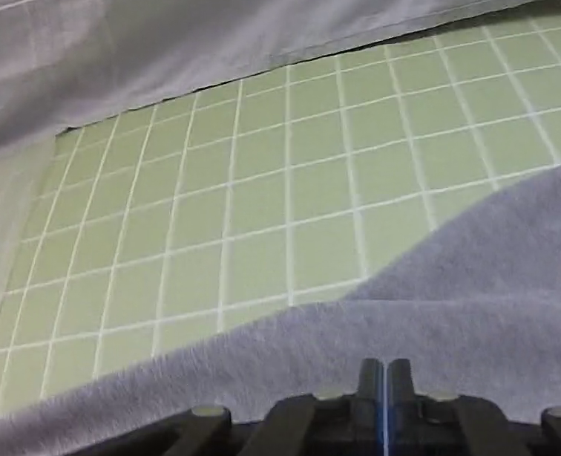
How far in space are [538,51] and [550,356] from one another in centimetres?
25.7

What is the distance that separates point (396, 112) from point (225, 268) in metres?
0.149

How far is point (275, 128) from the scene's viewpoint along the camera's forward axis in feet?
1.260

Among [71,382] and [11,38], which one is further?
[11,38]

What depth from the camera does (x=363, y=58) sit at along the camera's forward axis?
0.406 m

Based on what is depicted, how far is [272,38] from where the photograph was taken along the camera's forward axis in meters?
0.384

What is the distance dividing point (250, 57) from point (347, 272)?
198mm

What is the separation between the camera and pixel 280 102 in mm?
404

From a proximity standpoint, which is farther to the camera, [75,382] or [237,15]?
[237,15]

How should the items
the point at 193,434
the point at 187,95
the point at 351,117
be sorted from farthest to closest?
the point at 187,95
the point at 351,117
the point at 193,434

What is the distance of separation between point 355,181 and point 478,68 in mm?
128

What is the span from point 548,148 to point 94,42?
1.066ft

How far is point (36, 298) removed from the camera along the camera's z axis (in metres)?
0.357

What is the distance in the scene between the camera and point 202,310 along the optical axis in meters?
0.296

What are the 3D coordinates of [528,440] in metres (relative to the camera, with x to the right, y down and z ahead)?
(0.038, 0.034, 0.077)

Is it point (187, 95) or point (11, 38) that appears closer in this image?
point (11, 38)

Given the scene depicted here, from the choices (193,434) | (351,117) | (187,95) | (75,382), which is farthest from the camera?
(187,95)

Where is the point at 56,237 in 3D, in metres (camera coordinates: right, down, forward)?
(-0.171, 0.006, 0.396)

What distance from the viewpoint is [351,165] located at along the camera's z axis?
13.04 inches

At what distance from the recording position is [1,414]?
299 millimetres

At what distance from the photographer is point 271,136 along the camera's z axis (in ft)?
1.247

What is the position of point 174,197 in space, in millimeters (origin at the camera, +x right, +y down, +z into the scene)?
(-72, -20, 372)

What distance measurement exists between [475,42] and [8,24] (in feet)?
1.184
